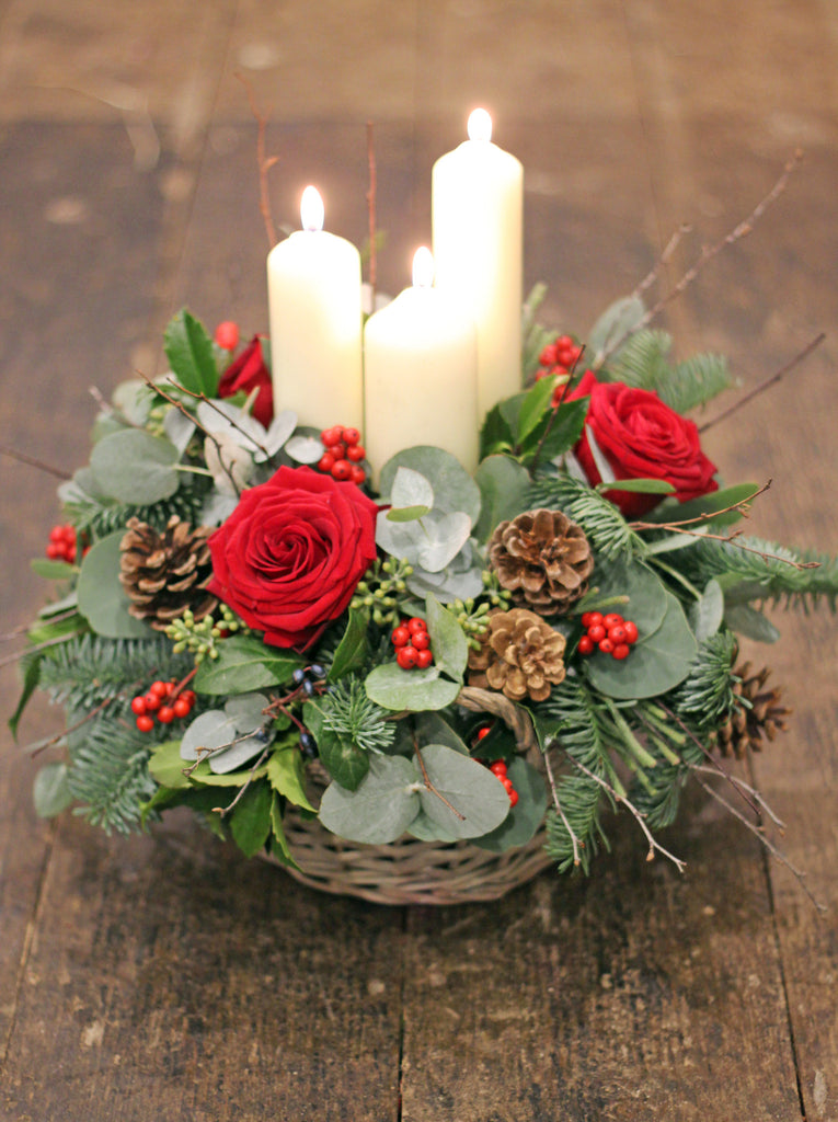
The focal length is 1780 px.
**Question:** If I drew a straight line from the wicker basket @ (415, 856) to the red rose @ (294, 554), how long would it be? Use a full sentence.
**Answer:** The distance separating the wicker basket @ (415, 856) and the red rose @ (294, 554) is roughly 0.179m.

**Question:** Estimate the camera's range to the red rose @ (294, 554). Use a full sentence.
**Answer:** The distance between the lens and the red rose @ (294, 554) is 0.897m.

**Question:** What is the depth value of the tall white candle @ (483, 250)? Use a full sentence.
**Answer:** The camera depth at the tall white candle @ (483, 250) is 0.969m.

**Question:** Camera distance of the pine cone @ (167, 571)? Use a full sentence.
**Answer:** From the viewpoint of this photo, the pine cone @ (167, 571) is 0.941m away.

